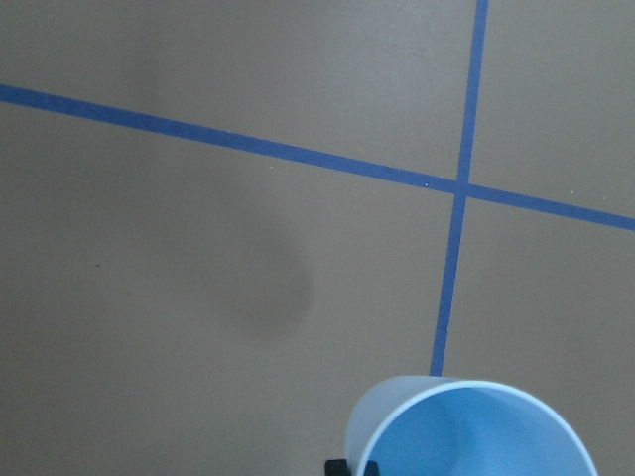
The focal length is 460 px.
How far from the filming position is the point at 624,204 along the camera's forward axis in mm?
377

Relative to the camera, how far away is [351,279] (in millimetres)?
317

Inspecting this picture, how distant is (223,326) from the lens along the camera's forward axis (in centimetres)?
29.5

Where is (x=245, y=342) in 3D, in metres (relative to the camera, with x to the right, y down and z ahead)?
(-0.047, 0.067, 0.298)

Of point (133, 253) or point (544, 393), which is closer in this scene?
point (133, 253)

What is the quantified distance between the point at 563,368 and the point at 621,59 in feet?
0.842

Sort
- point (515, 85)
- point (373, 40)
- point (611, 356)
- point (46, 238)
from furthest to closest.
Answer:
point (611, 356) > point (515, 85) > point (373, 40) > point (46, 238)

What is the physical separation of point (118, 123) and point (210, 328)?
13.8cm

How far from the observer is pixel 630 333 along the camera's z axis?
379mm

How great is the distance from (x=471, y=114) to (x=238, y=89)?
0.559ft

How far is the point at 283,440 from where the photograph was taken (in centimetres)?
30.5

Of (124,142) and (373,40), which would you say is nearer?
(124,142)

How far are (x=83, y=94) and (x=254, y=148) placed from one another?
0.344 ft

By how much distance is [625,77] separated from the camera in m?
0.377

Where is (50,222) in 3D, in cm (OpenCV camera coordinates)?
(-15.6, -1.0, 26.9)

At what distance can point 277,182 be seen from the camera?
0.994 feet

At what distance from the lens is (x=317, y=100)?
1.016ft

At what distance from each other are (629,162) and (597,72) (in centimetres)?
7.8

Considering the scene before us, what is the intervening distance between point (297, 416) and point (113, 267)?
152 millimetres

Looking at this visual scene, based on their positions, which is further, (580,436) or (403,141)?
(580,436)

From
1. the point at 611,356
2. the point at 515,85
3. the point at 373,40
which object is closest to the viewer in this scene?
the point at 373,40

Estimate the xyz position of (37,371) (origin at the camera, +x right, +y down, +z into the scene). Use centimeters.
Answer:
(-16.3, 7.7, 26.8)

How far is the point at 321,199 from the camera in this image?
12.24 inches
